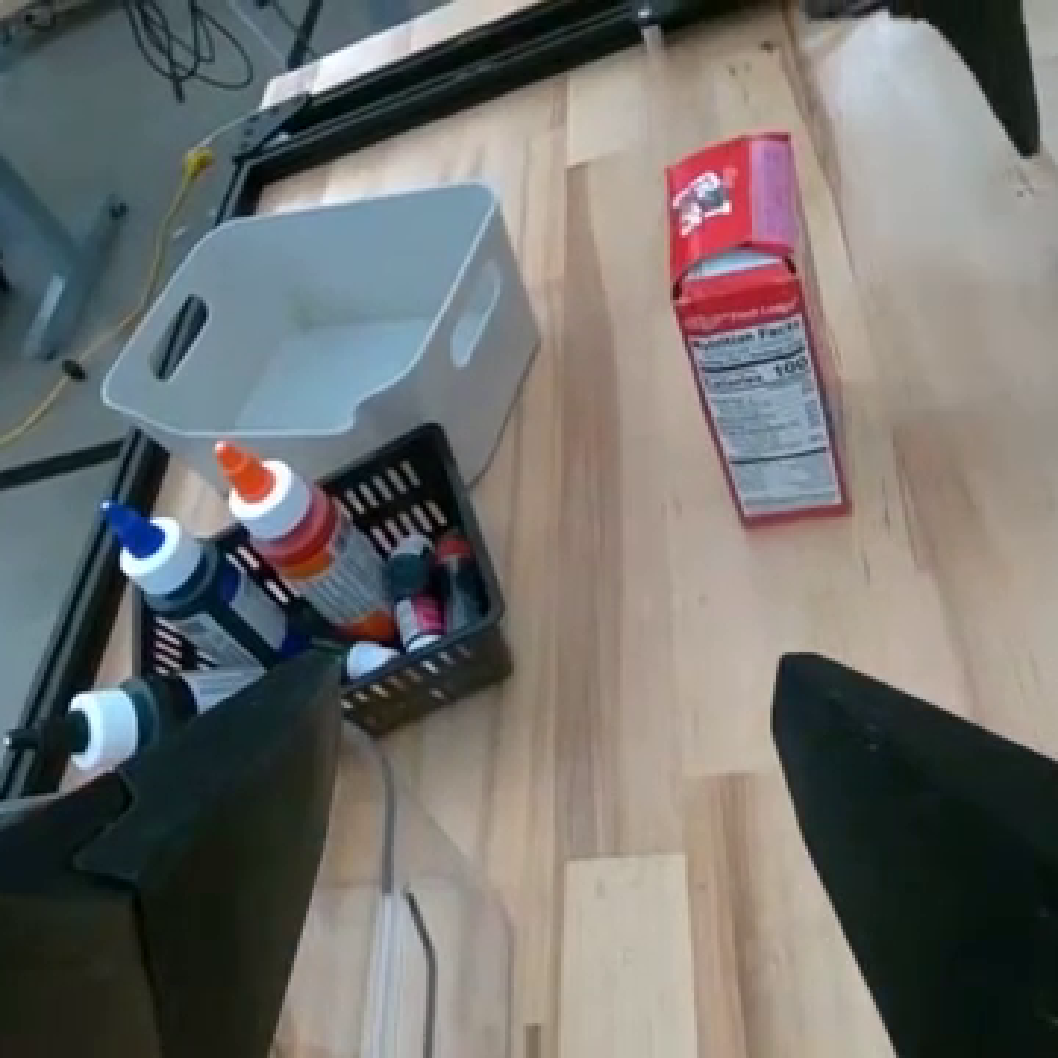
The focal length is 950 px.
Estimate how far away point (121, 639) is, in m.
0.488
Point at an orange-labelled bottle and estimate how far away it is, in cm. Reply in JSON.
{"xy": [324, 556], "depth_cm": 36.8}
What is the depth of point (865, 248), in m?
0.437
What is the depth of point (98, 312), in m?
2.702
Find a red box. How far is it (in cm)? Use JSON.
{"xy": [736, 224], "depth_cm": 28.4}
